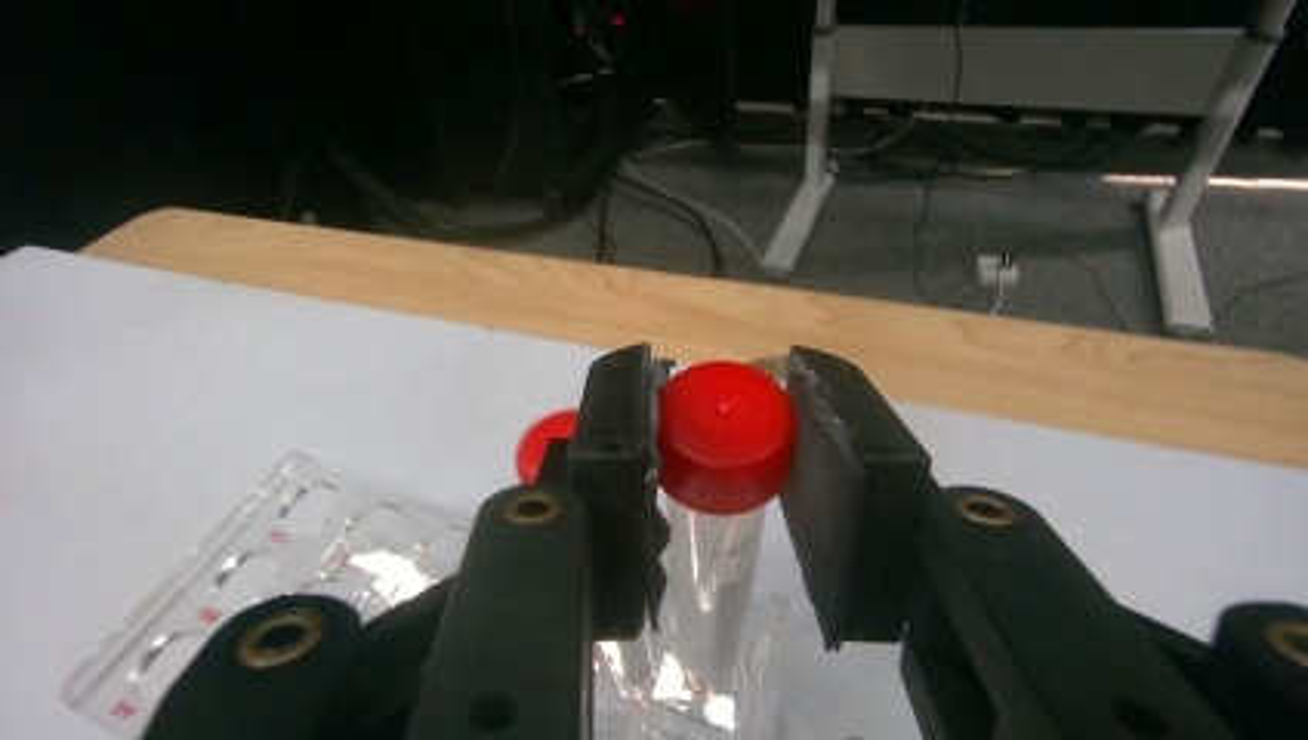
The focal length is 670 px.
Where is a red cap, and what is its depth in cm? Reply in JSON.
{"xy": [723, 405], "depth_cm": 8.2}
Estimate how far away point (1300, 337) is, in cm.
116.9
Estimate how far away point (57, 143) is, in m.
1.076
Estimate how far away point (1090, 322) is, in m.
1.240
